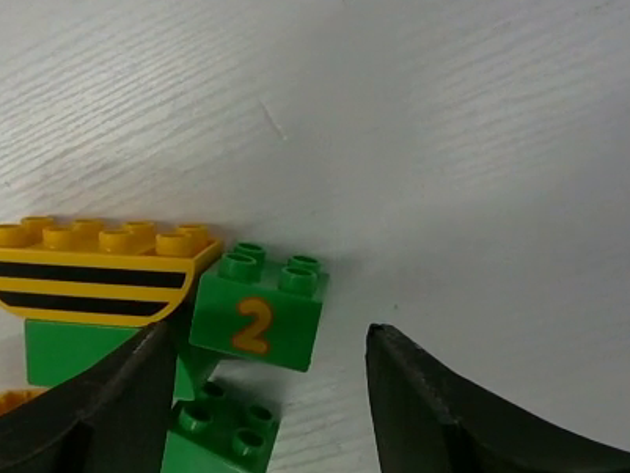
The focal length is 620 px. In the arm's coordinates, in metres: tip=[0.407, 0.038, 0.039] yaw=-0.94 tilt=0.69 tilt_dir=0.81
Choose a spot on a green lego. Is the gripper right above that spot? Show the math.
Green lego: at (258, 311)
Going straight down, the gripper lands at: (271, 329)
Offset right in the image ~ -0.003 m
Offset up in the image ~ 0.005 m
Image right, in the arm's axes = (cos(yaw), sin(yaw)) = (cos(-0.94), sin(-0.94)) = (0.590, -0.808)
Image up, in the arm's axes = (-sin(yaw), cos(yaw)) = (0.808, 0.590)
Move = offset right * image right + offset up * image up = -0.003 * (0.590, -0.808) + 0.005 * (0.808, 0.590) = (0.002, 0.005) m
Target = tip + move = (0.407, 0.038) + (0.002, 0.005) = (0.409, 0.043) m
Distance to move = sqrt(0.002**2 + 0.005**2) = 0.005 m
Lined up (within 0.02 m)? 0.005 < 0.02, so yes
